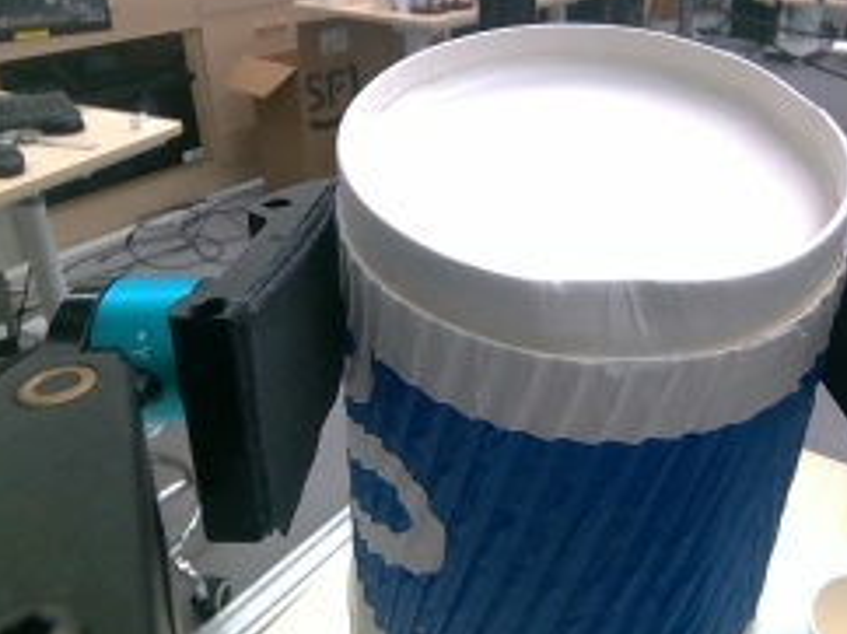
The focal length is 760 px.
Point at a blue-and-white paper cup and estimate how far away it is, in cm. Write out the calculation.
Location: (596, 187)
Edges: (355, 334), (827, 334)
Size in the image = 827 − 355 = 472 px
Physical size ≈ 5.2 cm
Distance = focal length × physical size ÷ size in the image = 760 × 5.2 ÷ 472 = 8.4 cm
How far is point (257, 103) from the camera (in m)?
2.65
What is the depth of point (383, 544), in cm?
9.3
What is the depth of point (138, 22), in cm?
245.1
